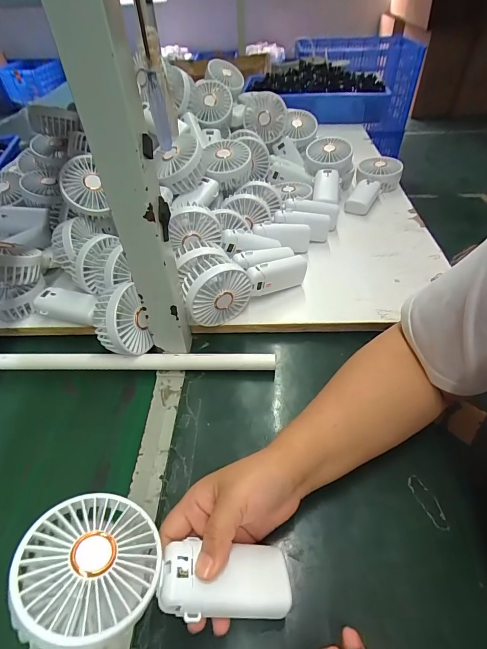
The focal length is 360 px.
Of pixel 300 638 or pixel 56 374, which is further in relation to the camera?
pixel 56 374

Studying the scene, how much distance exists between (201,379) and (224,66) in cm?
73.0

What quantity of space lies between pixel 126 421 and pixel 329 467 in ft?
0.777

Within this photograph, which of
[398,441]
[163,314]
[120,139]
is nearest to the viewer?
[120,139]

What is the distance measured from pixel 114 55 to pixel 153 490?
36.2 centimetres

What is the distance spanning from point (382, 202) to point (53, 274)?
1.996 ft

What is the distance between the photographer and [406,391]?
1.133 ft

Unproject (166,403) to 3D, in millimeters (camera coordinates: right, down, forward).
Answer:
(-92, 95, 427)

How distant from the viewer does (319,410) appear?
13.39 inches

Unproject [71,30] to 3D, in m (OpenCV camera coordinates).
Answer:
(-0.107, -0.182, 0.221)

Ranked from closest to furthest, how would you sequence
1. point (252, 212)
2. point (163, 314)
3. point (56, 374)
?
point (163, 314) → point (56, 374) → point (252, 212)

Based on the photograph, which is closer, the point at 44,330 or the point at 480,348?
the point at 480,348

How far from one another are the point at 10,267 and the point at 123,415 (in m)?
0.228

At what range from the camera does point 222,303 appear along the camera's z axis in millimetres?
448

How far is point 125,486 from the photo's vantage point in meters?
0.386

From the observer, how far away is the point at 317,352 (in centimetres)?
47.3

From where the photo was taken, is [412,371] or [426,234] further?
[426,234]

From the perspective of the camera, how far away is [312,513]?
1.094 feet

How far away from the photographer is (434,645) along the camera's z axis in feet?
0.883

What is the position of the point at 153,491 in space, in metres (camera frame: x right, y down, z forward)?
(-0.090, 0.166, 0.356)

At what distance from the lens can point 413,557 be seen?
12.23 inches

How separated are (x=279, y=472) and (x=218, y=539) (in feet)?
0.218

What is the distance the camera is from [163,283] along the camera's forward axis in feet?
1.221
